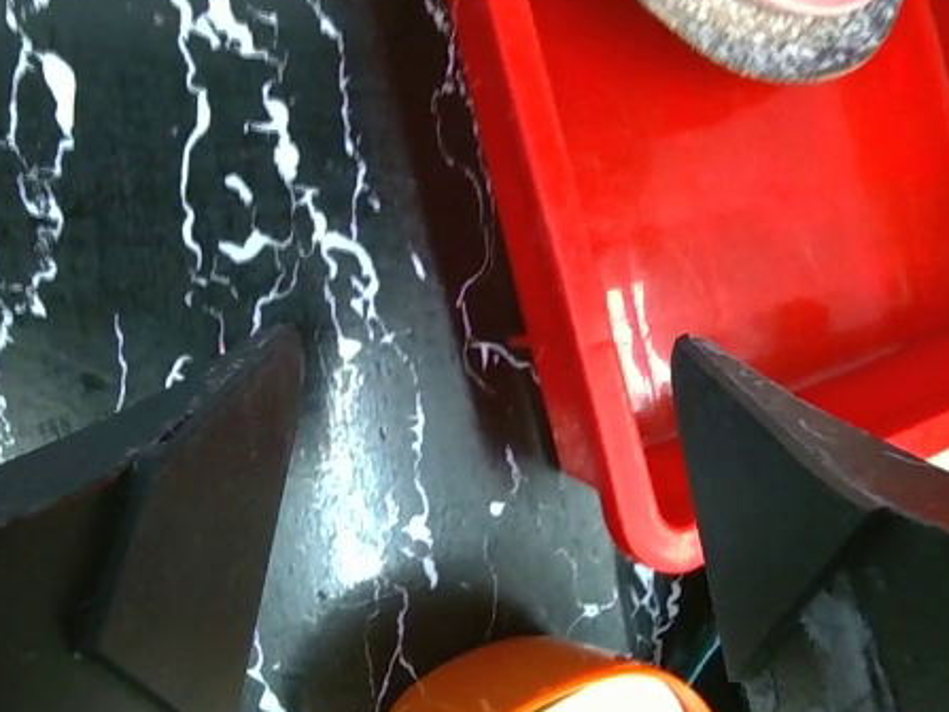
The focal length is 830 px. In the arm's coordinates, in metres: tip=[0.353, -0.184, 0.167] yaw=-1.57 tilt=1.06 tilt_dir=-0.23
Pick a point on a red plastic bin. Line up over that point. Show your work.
Red plastic bin: pixel (920, 239)
Going straight down, the gripper lands at: (323, 359)
Gap right in the picture ≈ 0.284 m
Gap up in the picture ≈ 0.063 m
Picture right, in the arm's axes = (cos(yaw), sin(yaw)) = (cos(-1.57), sin(-1.57)) = (0.001, -1.000)
Picture up, in the arm's axes = (-sin(yaw), cos(yaw)) = (1.000, 0.001)
Move = gap right × picture right + gap up × picture up = 0.284 × (0.001, -1.000) + 0.063 × (1.000, 0.001) = (0.063, -0.284) m
New position = tip + move = (0.353, -0.184) + (0.063, -0.284) = (0.416, -0.468) m
Length of the move = √(0.063² + (-0.284)²) = 0.291 m
Already lined up (within 0.02 m)? 0.291 ≥ 0.02, so no
